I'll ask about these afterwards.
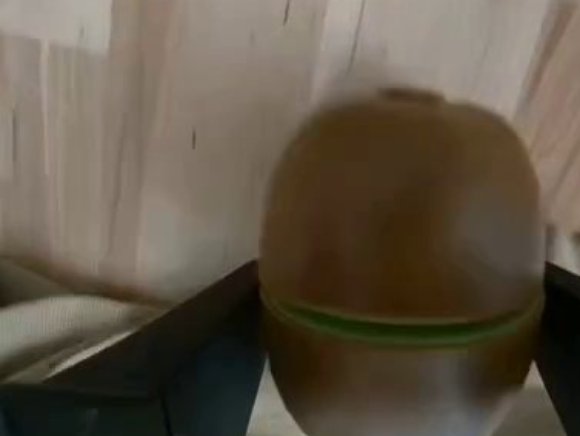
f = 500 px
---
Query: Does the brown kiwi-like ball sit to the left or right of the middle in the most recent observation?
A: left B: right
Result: B: right
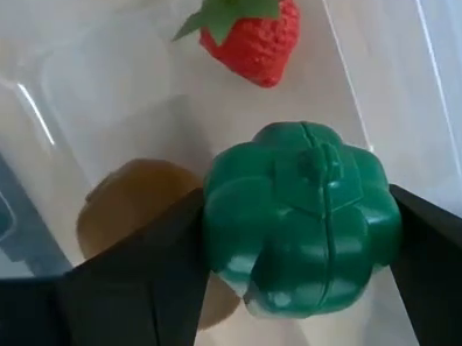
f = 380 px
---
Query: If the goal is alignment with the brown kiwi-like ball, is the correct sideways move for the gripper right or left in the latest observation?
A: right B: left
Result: B: left
